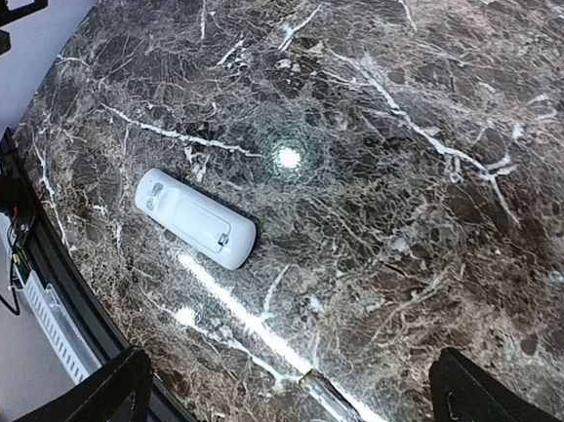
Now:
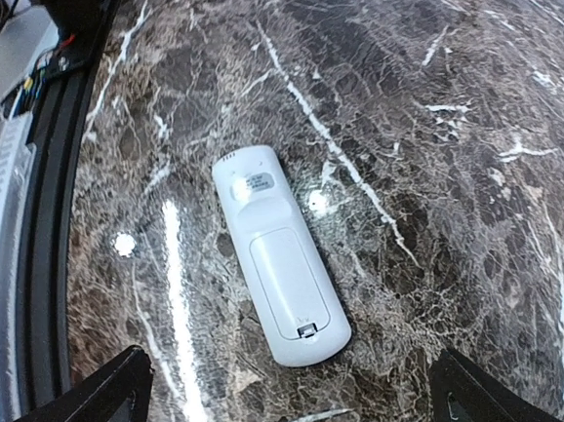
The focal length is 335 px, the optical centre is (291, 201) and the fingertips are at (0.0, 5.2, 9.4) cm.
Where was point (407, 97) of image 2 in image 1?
[204, 70]
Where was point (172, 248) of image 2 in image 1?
[149, 260]
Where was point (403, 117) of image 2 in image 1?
[208, 84]
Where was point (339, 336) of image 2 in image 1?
[244, 230]
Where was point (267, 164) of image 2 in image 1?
[153, 178]
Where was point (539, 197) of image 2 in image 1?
[322, 48]
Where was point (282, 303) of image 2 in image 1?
[204, 237]
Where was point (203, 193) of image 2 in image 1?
[143, 221]
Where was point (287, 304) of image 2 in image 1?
[206, 235]
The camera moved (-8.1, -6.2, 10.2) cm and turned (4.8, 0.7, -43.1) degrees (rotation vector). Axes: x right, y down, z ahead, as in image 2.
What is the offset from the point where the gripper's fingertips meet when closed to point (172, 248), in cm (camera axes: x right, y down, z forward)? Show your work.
In image 1: (149, 260)
Lens distortion: too large to triangulate
Estimated depth ≈ 21.1 cm
Right of the camera ≈ -7.9 cm
Down from the camera ≈ 3.1 cm
Offset = (right, down, depth) - fingertips = (-7.9, 3.1, 21.1) - (0.0, 5.2, 9.4) = (-7.9, -2.1, 11.7) cm
Between the fingers? no
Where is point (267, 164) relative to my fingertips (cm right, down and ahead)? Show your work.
In image 1: (153, 178)
Lens distortion: too large to triangulate
Estimated depth ≈ 21.2 cm
Right of the camera = (x - centre x) · depth / focal length = (267 - 291) · 21.2 / 335 = -1.5 cm
Down from the camera = (y - centre y) · depth / focal length = (164 - 201) · 21.2 / 335 = -2.3 cm
Offset = (right, down, depth) - fingertips = (-1.5, -2.3, 21.2) - (0.0, 5.2, 9.4) = (-1.5, -7.5, 11.8) cm
Between the fingers? no
